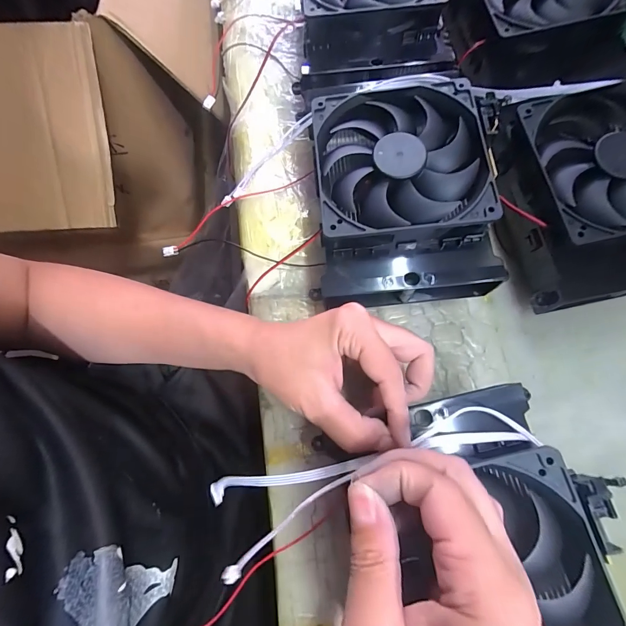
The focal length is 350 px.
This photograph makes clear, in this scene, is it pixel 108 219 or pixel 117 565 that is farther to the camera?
pixel 108 219

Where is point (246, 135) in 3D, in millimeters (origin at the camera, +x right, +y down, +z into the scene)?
(-68, -181, 358)

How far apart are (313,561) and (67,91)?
0.478m

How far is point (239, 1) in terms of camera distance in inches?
15.90

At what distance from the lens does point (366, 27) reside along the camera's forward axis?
0.982 feet

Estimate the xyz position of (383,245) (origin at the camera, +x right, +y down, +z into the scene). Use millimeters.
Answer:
(51, -49, 254)

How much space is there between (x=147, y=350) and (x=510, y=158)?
1.108 ft

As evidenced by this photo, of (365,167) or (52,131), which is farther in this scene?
(52,131)

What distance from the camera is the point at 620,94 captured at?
270 mm

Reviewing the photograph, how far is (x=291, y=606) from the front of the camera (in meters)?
0.244

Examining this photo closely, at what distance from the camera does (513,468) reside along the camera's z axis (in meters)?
0.191

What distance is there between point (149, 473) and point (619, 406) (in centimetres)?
39.2

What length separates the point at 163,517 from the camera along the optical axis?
0.281 metres

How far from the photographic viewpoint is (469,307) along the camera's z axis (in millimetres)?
308

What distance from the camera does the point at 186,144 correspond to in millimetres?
605

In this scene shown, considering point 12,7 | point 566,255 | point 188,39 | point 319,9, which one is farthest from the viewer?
point 188,39

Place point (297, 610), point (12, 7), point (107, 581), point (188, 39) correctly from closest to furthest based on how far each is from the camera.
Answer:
point (107, 581) < point (297, 610) < point (12, 7) < point (188, 39)

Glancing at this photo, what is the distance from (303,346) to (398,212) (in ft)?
0.376

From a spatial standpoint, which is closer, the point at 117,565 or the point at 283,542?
the point at 117,565

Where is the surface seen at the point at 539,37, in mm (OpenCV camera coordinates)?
(195, -237, 302)

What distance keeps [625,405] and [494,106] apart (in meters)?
0.259

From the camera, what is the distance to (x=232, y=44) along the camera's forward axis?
384mm

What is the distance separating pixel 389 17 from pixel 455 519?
1.199ft
